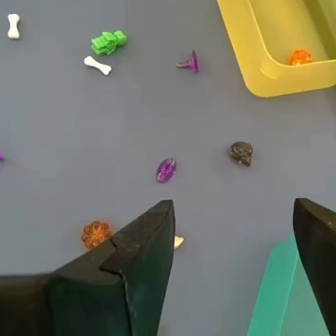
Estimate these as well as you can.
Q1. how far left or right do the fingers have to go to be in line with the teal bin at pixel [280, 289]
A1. About 4 cm right.

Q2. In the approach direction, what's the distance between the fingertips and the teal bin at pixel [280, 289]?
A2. Something like 8 cm.

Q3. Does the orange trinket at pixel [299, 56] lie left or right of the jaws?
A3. Right, no doubt.

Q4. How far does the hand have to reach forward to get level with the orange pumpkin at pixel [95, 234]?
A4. 11 cm.

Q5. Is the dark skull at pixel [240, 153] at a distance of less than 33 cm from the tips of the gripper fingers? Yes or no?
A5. Yes

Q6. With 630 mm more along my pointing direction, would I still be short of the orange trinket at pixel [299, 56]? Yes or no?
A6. No

